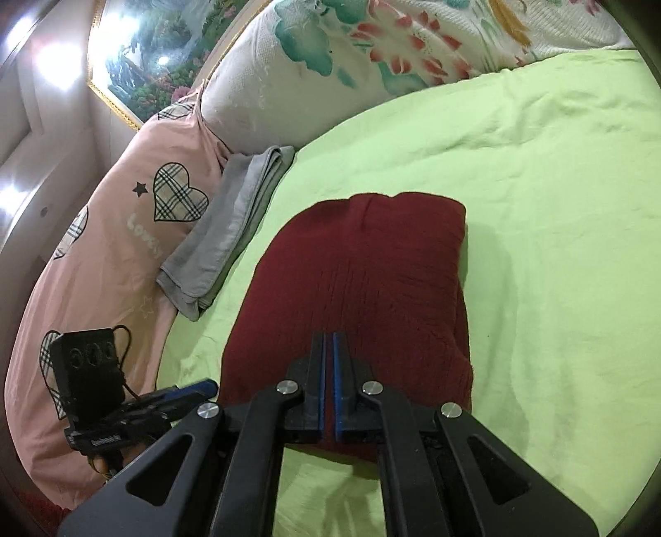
### Find the distance between the surface at (226, 129) and the camera.
66.0 cm

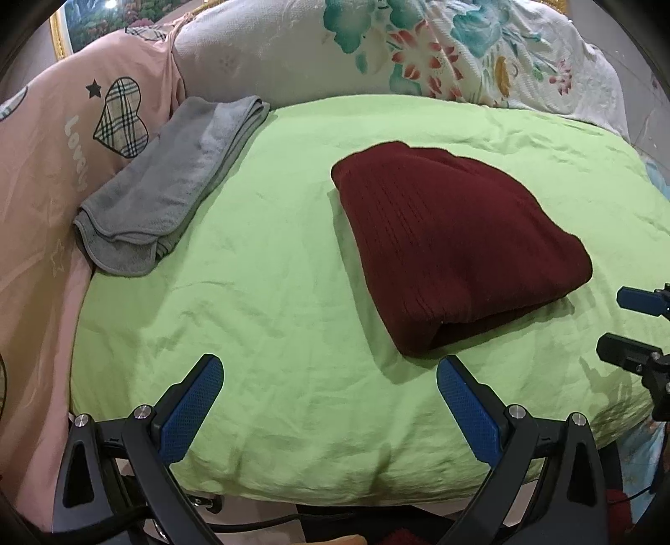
### Find the distance between the surface at (129, 270) and the camera.
31.3 cm

